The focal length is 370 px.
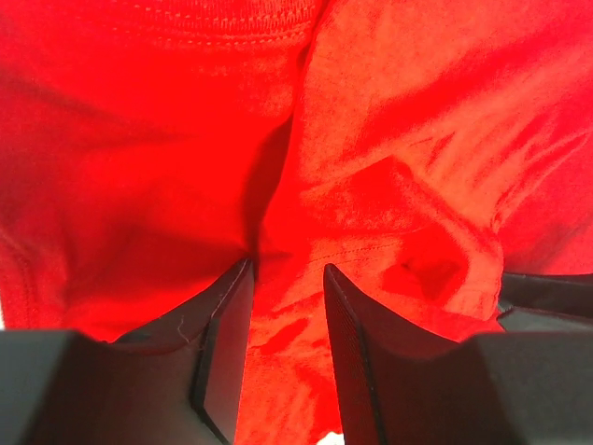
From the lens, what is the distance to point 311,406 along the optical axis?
0.823 ft

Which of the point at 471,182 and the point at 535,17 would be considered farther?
the point at 471,182

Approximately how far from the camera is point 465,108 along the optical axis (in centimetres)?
14.1

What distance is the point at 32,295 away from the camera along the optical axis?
11.6cm

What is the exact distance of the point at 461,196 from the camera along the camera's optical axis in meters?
0.184

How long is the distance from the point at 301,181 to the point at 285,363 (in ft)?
0.393

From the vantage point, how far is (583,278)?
0.244 m

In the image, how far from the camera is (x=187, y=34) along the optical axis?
92mm

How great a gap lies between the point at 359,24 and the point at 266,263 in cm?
9.3

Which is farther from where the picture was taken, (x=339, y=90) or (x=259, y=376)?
(x=259, y=376)

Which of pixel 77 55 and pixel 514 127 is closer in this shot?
pixel 77 55

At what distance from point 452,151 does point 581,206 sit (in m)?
0.153

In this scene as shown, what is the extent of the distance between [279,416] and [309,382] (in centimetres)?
3.5

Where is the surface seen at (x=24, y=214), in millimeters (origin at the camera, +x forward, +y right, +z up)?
(103, -79, 2)

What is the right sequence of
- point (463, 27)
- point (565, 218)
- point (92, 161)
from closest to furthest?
point (92, 161), point (463, 27), point (565, 218)

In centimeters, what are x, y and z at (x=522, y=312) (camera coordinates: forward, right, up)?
(20.2, 12.5, -5.0)

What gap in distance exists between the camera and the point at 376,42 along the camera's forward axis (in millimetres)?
114

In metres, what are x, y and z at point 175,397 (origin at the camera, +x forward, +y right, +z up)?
(0.053, -0.018, -0.026)

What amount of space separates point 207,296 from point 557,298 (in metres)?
0.241

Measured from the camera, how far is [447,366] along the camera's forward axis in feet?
0.120

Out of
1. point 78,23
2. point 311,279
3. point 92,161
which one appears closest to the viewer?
point 78,23

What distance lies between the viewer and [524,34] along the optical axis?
138 millimetres

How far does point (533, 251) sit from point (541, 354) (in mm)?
270
